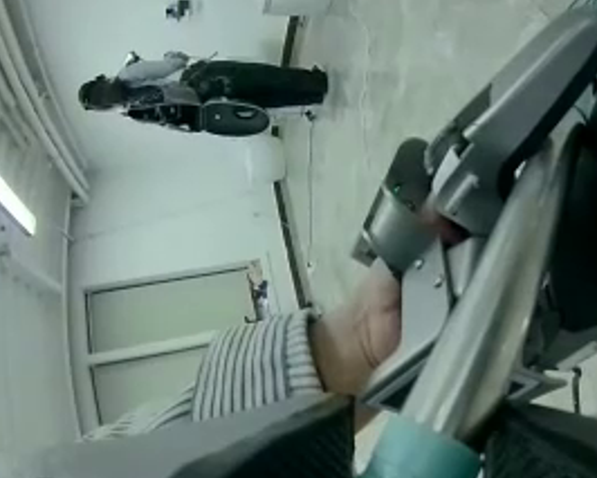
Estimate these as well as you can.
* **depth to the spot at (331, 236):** 2.676 meters
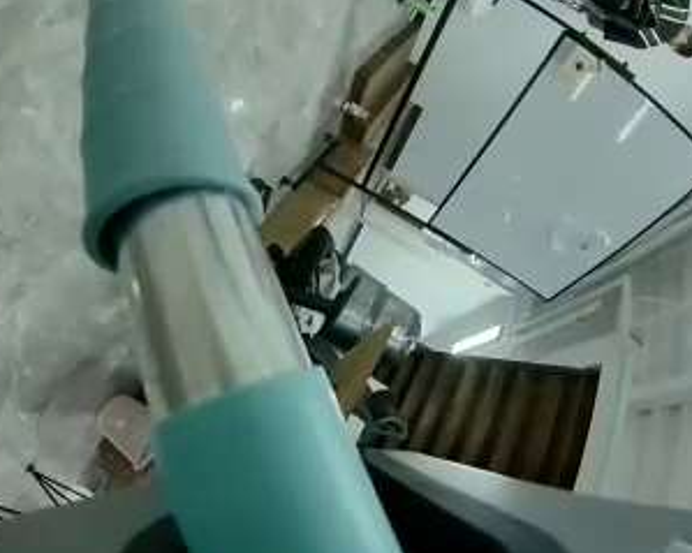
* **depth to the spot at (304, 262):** 1.416 meters
